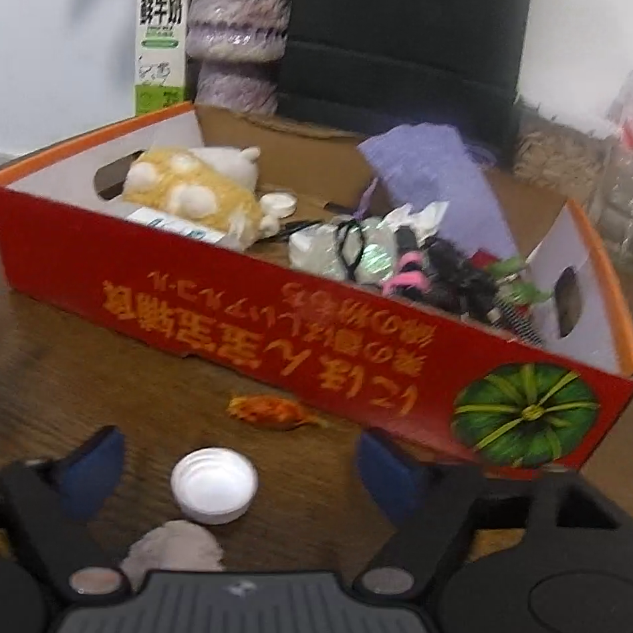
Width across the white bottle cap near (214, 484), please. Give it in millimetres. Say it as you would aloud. thirty-two millimetres
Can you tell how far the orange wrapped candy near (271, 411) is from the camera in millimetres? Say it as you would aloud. two hundred five millimetres
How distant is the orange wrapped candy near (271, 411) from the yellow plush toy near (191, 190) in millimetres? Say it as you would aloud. one hundred fifty millimetres
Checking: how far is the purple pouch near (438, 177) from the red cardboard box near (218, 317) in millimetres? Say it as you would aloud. one hundred eighty-one millimetres
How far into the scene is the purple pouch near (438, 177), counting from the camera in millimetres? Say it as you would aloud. two hundred ninety-four millimetres
